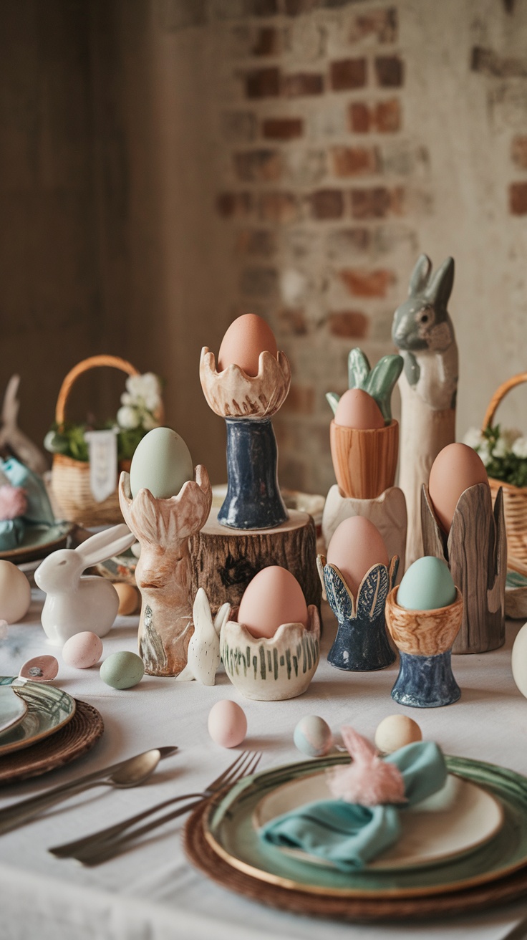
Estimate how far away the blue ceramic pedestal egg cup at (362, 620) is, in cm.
105.6
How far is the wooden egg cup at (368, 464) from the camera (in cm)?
115.3
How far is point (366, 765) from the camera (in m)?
0.717
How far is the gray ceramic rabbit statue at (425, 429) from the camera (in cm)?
126.8
